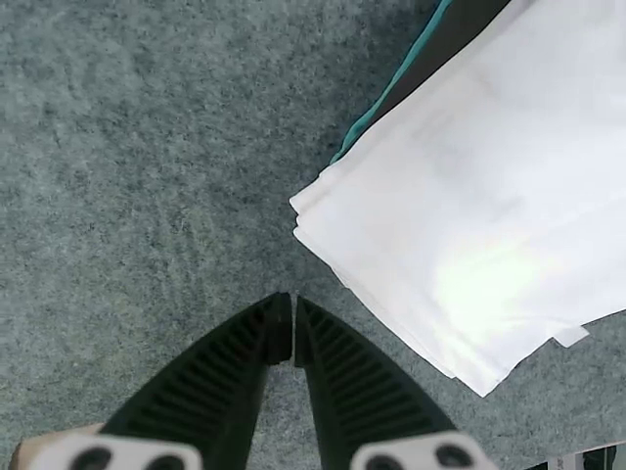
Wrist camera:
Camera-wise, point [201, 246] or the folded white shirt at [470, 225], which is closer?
the folded white shirt at [470, 225]
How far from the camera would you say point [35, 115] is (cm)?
22.1 centimetres
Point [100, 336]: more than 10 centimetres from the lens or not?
yes
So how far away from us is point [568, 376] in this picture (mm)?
292 millimetres
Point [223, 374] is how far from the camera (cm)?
9.8 centimetres
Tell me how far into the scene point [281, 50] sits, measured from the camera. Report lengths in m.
0.223 metres
